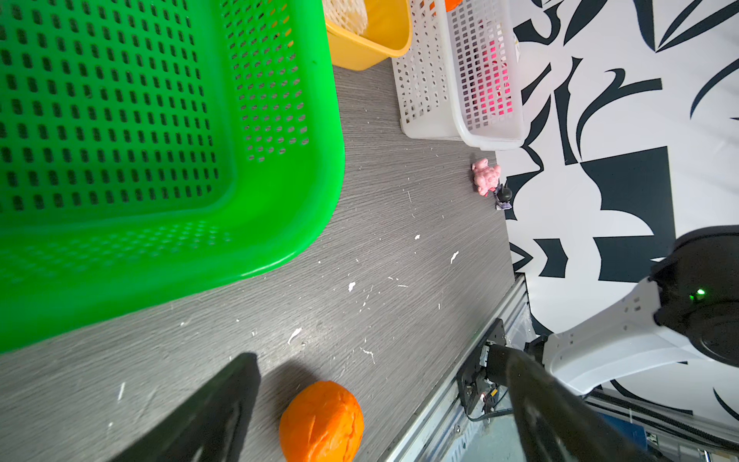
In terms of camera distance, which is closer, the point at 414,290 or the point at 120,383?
the point at 120,383

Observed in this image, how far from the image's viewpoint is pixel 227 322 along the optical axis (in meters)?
0.20

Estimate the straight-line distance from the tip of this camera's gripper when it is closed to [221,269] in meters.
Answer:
0.08

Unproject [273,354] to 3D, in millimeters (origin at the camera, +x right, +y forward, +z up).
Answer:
(-88, 221, -106)

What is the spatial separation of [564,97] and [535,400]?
0.71 meters

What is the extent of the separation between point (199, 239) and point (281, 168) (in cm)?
6.8

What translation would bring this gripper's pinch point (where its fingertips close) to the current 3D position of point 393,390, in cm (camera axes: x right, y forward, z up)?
(2.1, 22.7, -14.6)

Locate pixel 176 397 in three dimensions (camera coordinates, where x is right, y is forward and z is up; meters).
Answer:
(-0.134, 0.173, -0.110)

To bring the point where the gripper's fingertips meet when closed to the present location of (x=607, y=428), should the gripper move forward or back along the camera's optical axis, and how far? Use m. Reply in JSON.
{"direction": "back", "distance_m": 0.033}

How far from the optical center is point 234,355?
0.20 metres

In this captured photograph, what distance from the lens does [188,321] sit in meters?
0.18

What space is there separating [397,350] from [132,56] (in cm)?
35.7

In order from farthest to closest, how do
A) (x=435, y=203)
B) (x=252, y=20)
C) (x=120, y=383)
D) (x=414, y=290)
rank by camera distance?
(x=435, y=203) → (x=414, y=290) → (x=252, y=20) → (x=120, y=383)

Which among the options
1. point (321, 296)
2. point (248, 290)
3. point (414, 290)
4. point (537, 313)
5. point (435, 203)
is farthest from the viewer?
point (537, 313)

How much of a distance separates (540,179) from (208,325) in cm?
72.5

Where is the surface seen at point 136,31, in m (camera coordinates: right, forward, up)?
(-0.157, 0.168, 0.116)

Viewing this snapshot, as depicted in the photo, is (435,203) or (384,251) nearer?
(384,251)

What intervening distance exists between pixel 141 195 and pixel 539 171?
744mm

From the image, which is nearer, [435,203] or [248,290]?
[248,290]

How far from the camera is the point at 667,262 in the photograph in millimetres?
266

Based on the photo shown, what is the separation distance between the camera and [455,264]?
458 mm

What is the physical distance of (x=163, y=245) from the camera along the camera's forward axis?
12.3 cm

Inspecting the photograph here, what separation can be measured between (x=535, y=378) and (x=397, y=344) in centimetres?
27.5

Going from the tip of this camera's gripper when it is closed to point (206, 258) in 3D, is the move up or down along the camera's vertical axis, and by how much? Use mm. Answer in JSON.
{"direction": "up", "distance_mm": 36}

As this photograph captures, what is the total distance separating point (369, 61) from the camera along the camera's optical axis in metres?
0.29

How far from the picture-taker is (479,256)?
52.8 centimetres

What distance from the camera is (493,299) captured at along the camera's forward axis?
1.854ft
